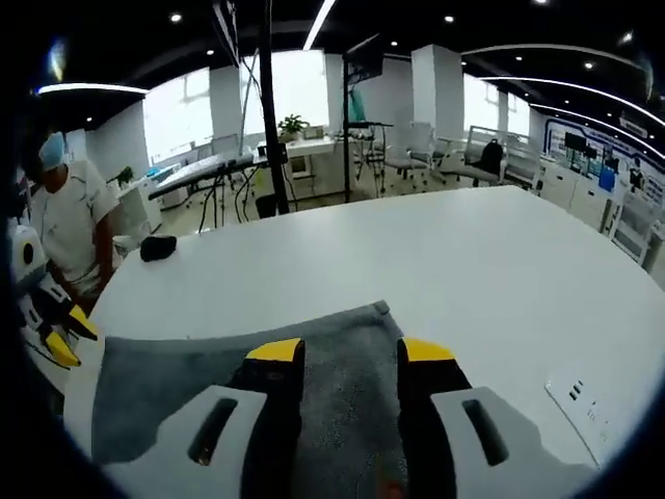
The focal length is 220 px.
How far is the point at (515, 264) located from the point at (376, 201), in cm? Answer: Roughly 30.9 centimeters.
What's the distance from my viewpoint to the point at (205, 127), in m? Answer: Roughly 3.373 meters.
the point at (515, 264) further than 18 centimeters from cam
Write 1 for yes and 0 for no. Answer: 1
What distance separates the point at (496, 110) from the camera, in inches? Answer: Roughly 152.6 inches.
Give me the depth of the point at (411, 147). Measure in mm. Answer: Roughly 2864 millimeters.
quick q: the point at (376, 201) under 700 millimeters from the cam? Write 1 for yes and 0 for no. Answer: 1
